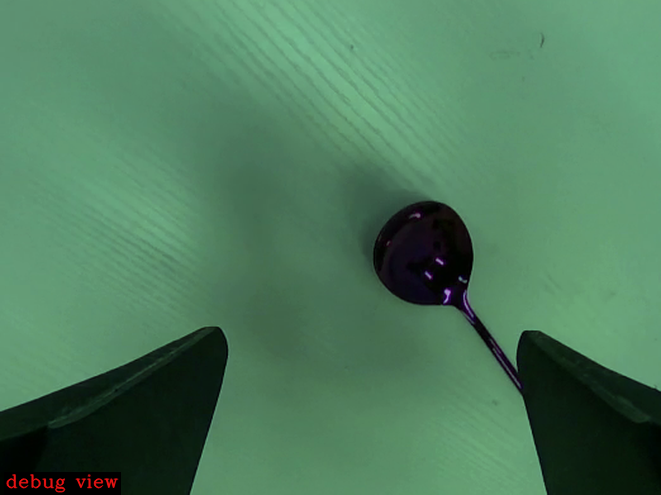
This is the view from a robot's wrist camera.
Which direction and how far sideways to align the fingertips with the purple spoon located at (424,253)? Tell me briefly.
Something like 1.8 cm to the right.
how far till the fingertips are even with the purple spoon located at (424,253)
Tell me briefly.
4.0 cm along the approach axis.
